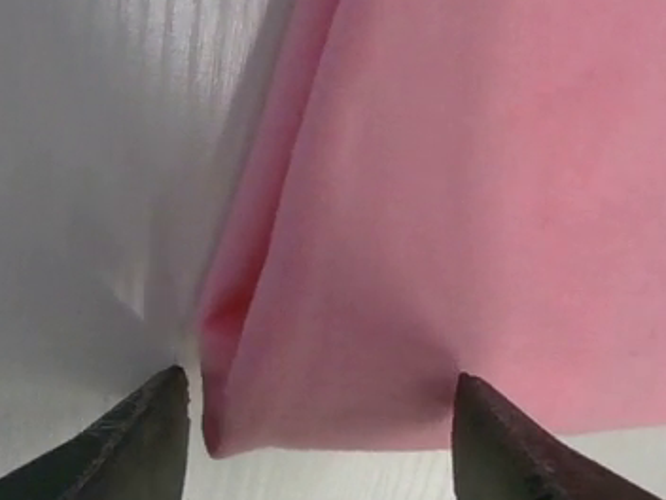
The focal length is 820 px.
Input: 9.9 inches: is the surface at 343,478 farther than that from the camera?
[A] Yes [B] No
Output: [B]
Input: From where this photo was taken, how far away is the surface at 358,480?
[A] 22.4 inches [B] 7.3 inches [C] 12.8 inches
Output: [B]
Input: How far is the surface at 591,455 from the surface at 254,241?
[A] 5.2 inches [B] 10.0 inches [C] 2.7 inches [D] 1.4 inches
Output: [A]
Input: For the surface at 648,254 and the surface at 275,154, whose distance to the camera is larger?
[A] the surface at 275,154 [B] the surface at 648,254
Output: [B]
